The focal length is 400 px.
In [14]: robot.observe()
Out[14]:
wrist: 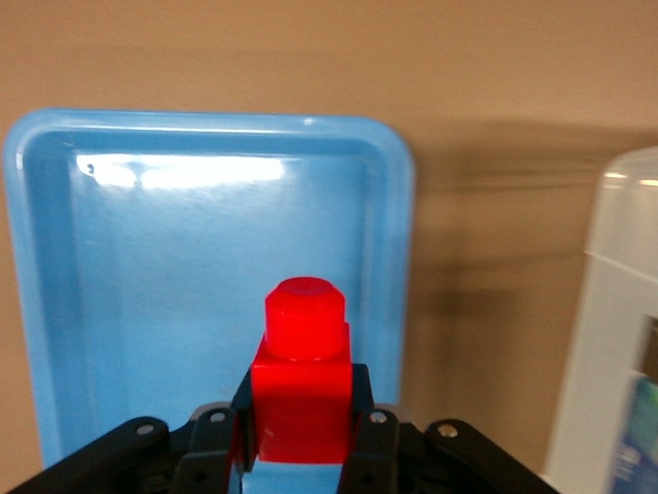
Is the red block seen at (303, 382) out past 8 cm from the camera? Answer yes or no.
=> yes
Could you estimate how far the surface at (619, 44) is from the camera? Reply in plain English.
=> 25.9 cm, roughly.
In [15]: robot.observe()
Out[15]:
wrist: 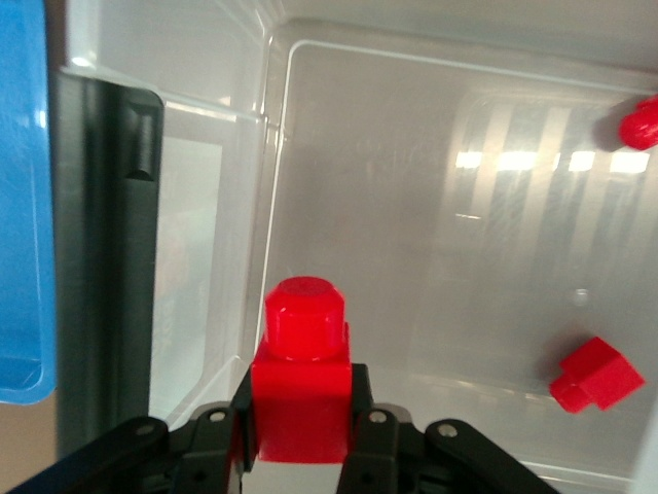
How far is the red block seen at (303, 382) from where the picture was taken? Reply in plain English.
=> The camera is 11.9 cm from the red block seen at (303, 382).
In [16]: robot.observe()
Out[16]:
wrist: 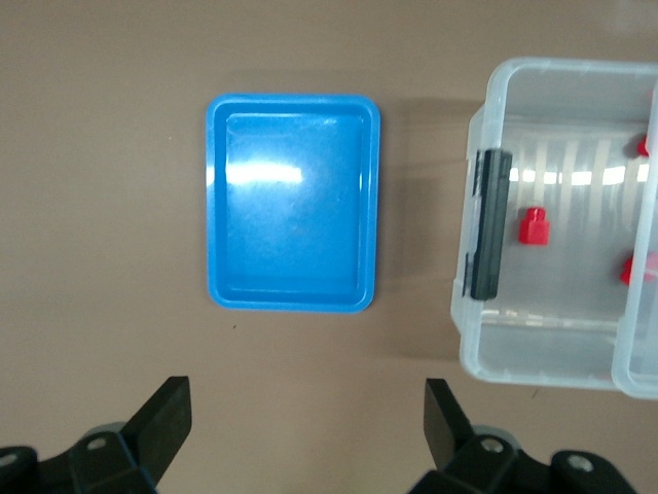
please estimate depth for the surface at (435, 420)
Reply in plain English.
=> Looks like 13.4 cm.
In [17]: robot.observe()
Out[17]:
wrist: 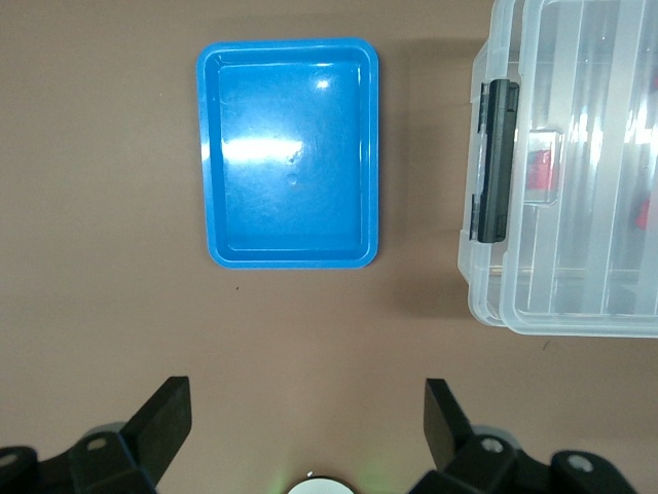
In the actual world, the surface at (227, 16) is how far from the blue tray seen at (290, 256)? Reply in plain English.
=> ~36.7 cm
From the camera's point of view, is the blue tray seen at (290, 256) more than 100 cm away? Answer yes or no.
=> no
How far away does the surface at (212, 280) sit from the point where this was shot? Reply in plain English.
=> It's 65.4 cm away.
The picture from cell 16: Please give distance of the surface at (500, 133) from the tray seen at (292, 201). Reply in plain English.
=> My estimate is 32.0 cm.
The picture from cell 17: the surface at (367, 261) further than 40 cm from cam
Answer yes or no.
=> yes
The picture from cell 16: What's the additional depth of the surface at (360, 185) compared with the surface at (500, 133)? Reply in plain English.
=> 17.8 cm more distance.
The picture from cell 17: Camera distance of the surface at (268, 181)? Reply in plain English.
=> Approximately 62.3 cm.
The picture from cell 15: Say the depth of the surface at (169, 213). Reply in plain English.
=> Close to 20.5 cm.
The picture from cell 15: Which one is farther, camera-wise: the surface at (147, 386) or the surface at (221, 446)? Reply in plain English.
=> The surface at (147, 386) lies farther out.
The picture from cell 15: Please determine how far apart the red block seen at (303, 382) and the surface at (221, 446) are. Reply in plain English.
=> About 2.9 cm apart.
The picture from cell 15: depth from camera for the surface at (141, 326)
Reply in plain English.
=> The surface at (141, 326) sits about 15.3 cm away.
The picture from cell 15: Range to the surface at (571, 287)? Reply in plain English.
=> The depth is 30.4 cm.
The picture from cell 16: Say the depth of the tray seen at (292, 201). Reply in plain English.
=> Somewhere near 63.7 cm.
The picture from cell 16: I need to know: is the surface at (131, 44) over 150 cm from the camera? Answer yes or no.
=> no
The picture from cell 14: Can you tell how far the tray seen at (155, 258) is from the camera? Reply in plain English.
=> About 28.9 cm from the camera.
